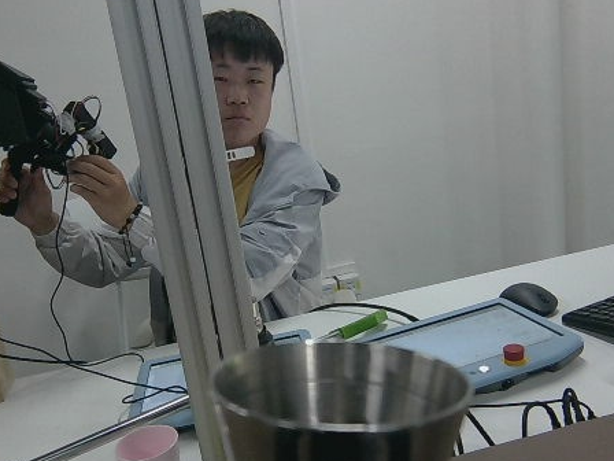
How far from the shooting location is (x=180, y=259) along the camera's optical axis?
474 millimetres

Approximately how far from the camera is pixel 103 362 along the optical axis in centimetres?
117.8

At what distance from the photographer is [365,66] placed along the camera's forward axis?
248.7 cm

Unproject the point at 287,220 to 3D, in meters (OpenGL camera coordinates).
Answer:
(-0.040, 0.020, -1.276)

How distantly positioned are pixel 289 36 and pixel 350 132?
1.400 feet

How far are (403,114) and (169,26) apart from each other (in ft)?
7.225

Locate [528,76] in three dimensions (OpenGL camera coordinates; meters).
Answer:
(0.804, 0.560, -2.390)

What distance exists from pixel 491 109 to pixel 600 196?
596 millimetres

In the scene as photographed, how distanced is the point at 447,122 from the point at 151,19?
2.302 m

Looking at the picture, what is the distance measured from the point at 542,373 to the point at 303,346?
2.758 feet

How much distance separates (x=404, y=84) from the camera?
2543 millimetres

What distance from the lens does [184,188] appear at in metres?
0.458

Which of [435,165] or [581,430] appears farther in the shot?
[435,165]

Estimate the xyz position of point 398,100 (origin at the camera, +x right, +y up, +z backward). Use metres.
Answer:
(0.356, 0.506, -2.547)

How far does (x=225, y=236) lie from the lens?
47.8 centimetres

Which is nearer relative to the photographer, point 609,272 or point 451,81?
point 609,272

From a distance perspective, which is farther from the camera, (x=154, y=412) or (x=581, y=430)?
(x=154, y=412)

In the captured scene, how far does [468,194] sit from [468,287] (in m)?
1.487

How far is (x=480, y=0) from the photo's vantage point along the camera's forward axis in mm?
2553

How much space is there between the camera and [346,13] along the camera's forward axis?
2429mm

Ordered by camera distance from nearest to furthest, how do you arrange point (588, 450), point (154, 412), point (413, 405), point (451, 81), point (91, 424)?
point (413, 405)
point (588, 450)
point (154, 412)
point (91, 424)
point (451, 81)

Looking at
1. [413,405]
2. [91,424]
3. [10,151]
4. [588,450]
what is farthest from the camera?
[10,151]

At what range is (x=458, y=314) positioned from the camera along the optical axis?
109.3 centimetres
